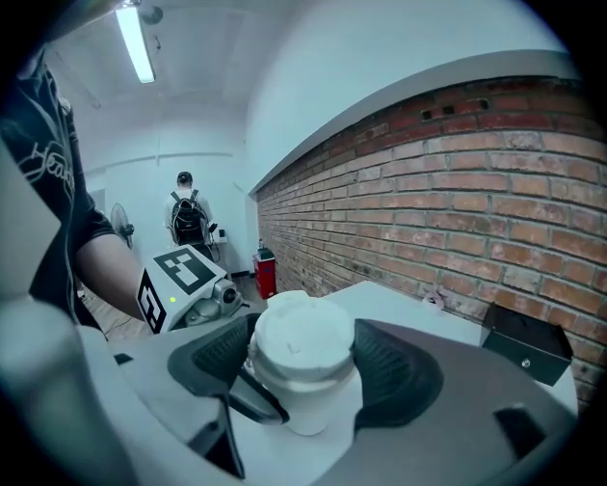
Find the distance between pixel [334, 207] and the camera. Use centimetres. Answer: About 74.1 centimetres.
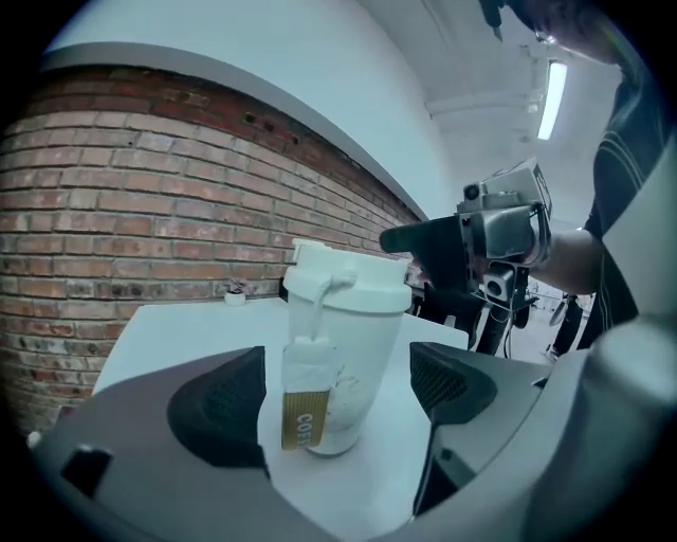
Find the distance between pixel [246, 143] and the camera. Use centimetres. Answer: About 39.5 centimetres.
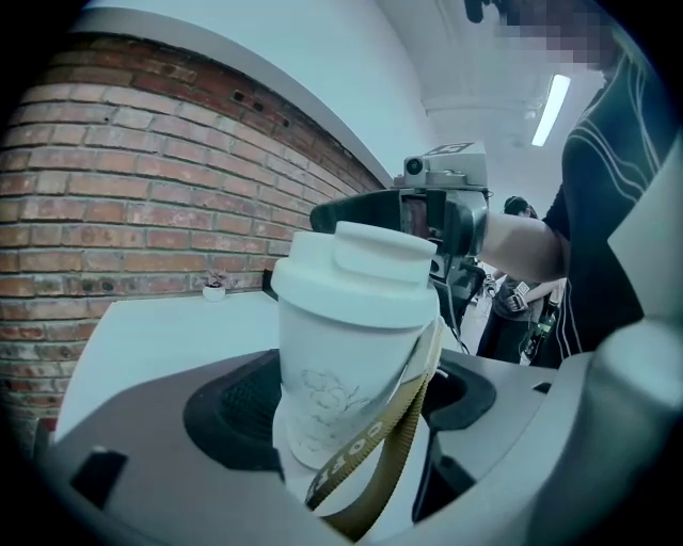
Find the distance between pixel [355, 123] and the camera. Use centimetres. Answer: About 52.5 centimetres.
